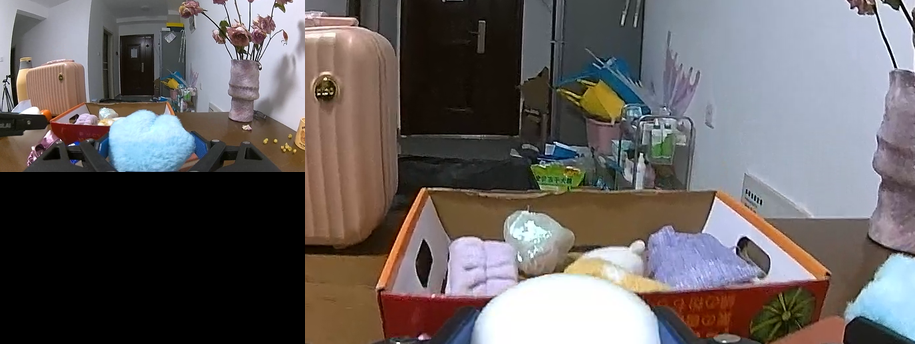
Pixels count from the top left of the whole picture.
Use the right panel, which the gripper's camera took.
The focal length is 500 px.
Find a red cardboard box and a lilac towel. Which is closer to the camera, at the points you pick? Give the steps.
Red cardboard box: at (725, 312), depth ≈ 33.1 cm
Lilac towel: at (481, 264), depth ≈ 39.2 cm
Depths: 33.1 < 39.2
Closer to the camera: red cardboard box
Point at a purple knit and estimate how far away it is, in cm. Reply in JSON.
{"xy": [697, 262], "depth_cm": 43.4}
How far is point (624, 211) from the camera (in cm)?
54.0
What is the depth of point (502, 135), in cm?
485.2
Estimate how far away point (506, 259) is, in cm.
40.0
